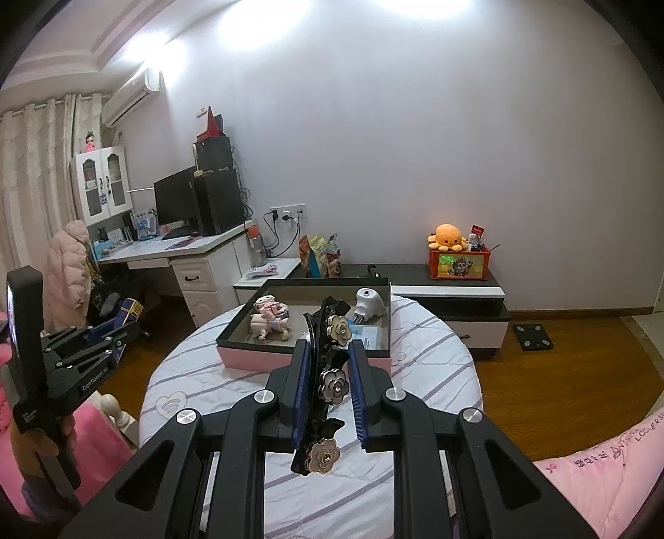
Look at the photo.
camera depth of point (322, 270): 55.2 inches
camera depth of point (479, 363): 46.2 inches
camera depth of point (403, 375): 13.8 inches
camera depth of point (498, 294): 41.3 inches
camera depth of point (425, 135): 45.5 inches
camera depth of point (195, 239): 53.4 inches
